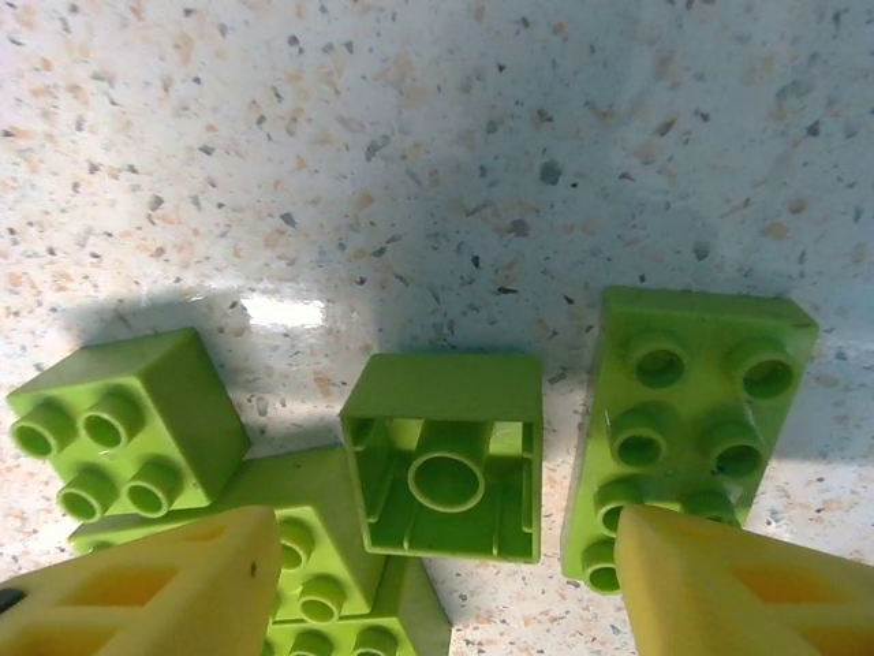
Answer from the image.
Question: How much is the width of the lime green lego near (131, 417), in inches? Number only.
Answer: 1.4

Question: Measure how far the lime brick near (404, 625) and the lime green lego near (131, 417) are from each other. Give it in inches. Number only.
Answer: 2.9

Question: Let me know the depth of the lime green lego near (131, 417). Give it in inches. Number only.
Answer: 3.8

